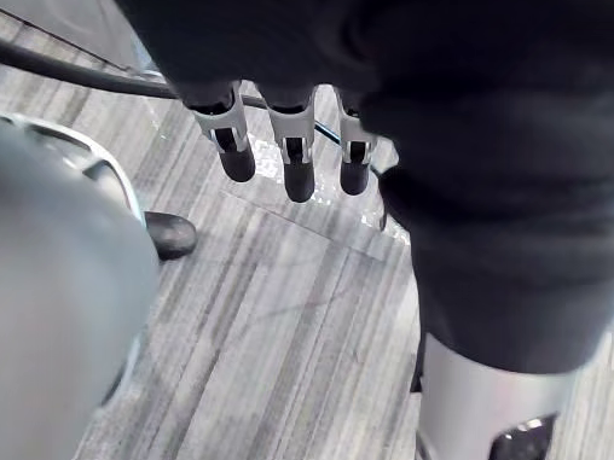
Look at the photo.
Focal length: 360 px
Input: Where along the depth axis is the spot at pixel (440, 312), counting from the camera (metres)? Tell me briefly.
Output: The spot at pixel (440, 312) appears at a camera distance of 0.071 metres.
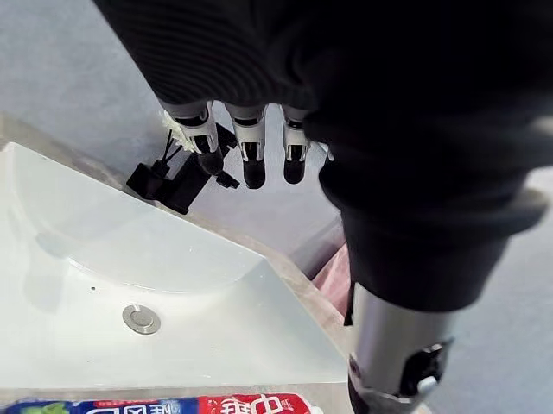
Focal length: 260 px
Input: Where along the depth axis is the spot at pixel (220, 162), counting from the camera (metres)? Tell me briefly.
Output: The spot at pixel (220, 162) appears at a camera distance of 0.172 metres.
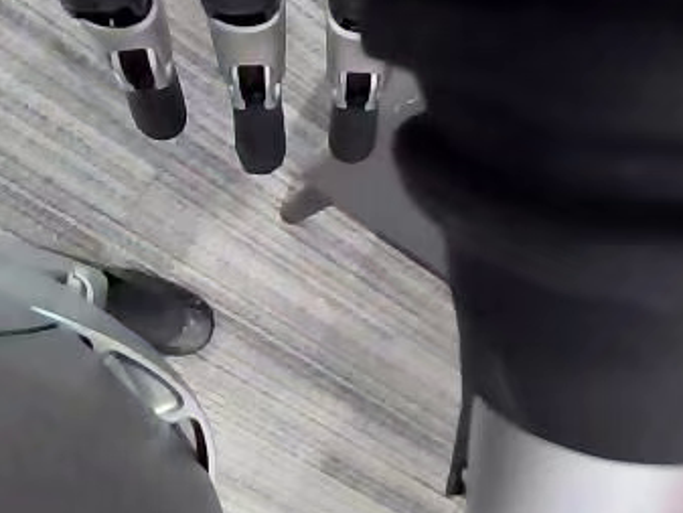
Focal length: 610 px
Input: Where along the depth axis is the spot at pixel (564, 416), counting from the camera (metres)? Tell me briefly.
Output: The spot at pixel (564, 416) appears at a camera distance of 0.069 metres.
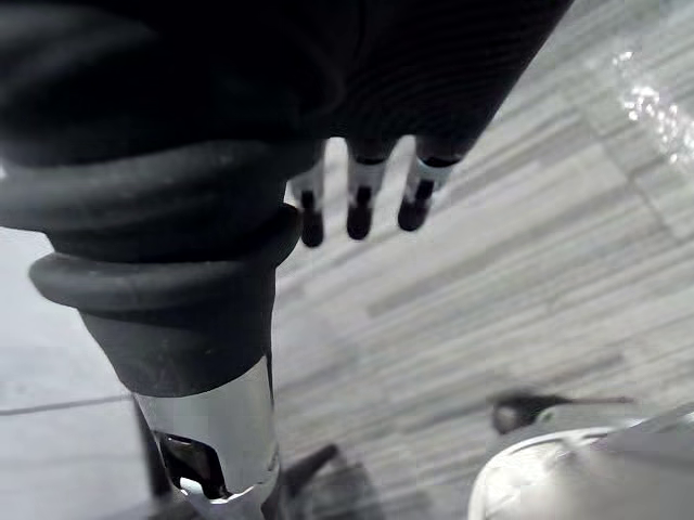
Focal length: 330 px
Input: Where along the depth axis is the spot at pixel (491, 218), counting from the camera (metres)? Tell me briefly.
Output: The spot at pixel (491, 218) appears at a camera distance of 0.562 metres.
